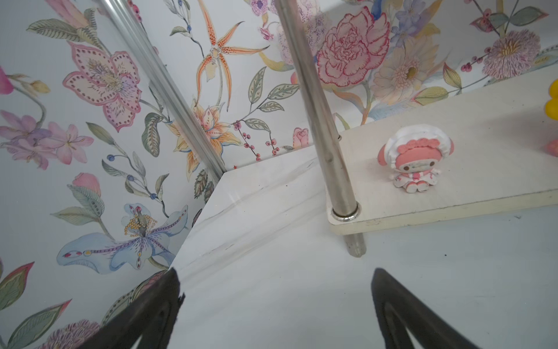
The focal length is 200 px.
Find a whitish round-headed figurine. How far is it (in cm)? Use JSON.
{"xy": [419, 144], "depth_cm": 16.8}
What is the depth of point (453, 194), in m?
0.177
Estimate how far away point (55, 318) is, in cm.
26.5
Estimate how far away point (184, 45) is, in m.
0.467
